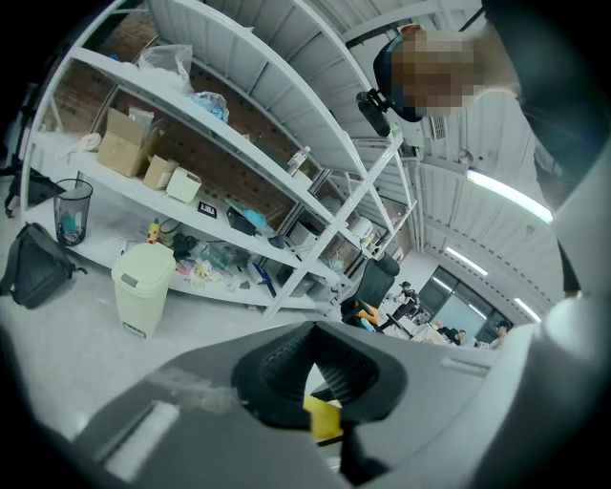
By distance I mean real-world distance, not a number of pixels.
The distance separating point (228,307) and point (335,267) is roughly 107.9 cm.
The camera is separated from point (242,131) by 89.9 cm.
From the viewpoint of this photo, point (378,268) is 143.1 cm away.
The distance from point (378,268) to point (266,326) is 121.8 cm.
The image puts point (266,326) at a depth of 110.0 cm.
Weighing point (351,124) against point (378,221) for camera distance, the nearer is point (351,124).
